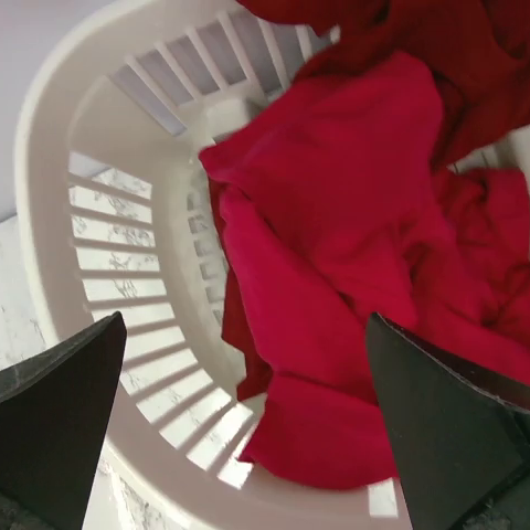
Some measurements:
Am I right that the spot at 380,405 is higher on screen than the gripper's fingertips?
no
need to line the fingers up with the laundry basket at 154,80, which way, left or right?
left
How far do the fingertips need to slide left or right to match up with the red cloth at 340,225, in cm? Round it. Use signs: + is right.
+5
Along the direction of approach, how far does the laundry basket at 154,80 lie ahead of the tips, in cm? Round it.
22
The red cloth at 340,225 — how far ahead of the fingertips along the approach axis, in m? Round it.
0.09
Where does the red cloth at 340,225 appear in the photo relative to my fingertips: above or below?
above
